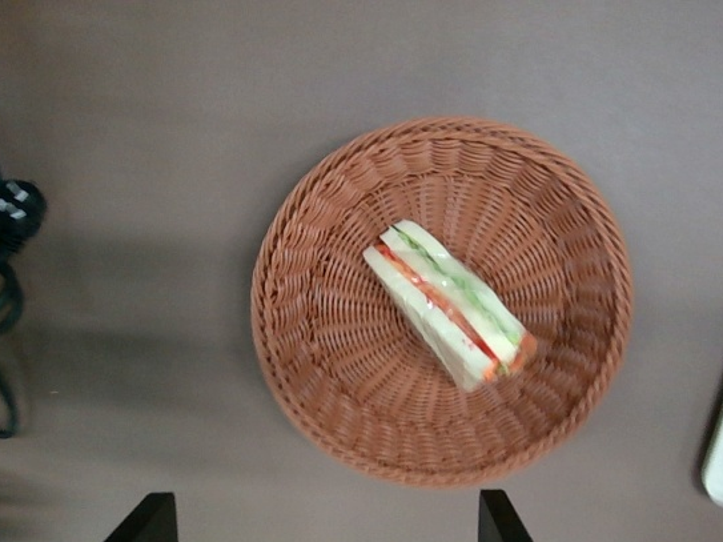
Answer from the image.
To grab the sandwich, should the gripper move toward the left or right side of the image?
[A] left
[B] right
B
If the sandwich is the target, is a rightward correction in the camera view the wrong move?
[A] yes
[B] no
B
Would a small pan to the right move the round reddish-brown wicker basket at (510, 205) closer to the edge of the picture?
[A] yes
[B] no
B
